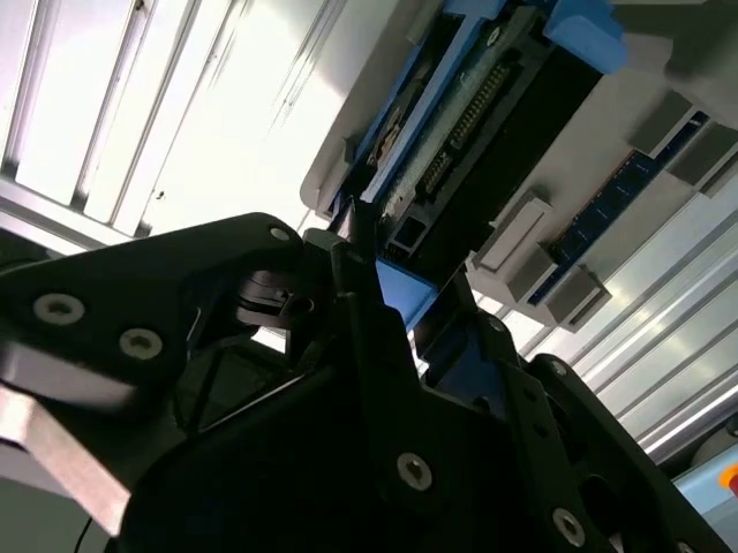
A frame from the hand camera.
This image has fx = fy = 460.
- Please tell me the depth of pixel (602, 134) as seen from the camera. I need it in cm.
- approx. 26 cm
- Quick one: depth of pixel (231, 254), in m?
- approx. 0.09 m
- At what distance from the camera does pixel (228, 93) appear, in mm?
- approx. 249 mm
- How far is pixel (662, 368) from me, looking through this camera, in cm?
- approx. 36 cm
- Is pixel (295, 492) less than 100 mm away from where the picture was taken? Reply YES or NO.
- YES
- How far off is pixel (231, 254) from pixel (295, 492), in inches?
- approx. 2 in
